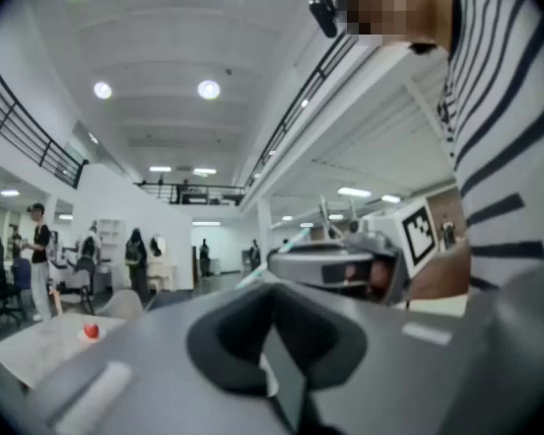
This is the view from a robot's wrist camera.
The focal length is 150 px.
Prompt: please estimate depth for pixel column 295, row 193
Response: about 405.7 centimetres

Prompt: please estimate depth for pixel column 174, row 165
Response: about 701.0 centimetres

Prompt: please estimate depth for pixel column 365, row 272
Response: about 12.9 centimetres

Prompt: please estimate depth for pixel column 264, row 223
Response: about 341.9 centimetres

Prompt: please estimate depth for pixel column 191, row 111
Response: about 426.5 centimetres

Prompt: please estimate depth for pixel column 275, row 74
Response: about 278.6 centimetres

